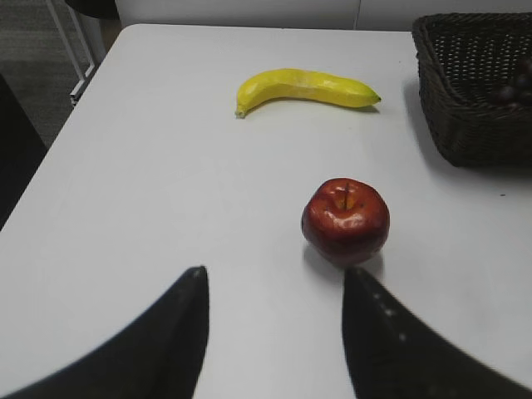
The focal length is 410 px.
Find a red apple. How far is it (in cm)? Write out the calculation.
Location: (344, 220)
Endpoints: (317, 191), (377, 251)
Span in pixels = sqrt((377 - 317)**2 + (251 - 191)**2) = 85 px
True span ~ 6.9 cm
Depth = focal length * true span / span in pixels = 410 * 6.9 / 85 = 33.3 cm
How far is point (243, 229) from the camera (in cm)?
39.7
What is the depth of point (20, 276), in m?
0.37
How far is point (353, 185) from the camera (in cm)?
34.5
